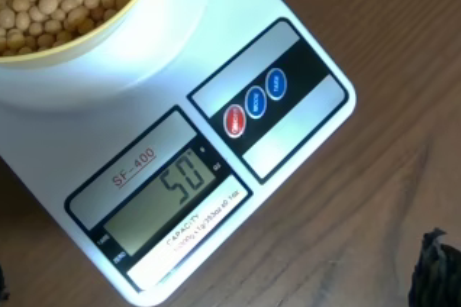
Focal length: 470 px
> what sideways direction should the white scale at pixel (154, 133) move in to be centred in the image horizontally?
right
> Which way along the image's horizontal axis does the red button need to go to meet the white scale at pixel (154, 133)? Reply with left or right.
left
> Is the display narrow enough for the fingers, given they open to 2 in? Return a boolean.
true
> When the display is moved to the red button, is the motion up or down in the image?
up
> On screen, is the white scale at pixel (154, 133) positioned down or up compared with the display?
up
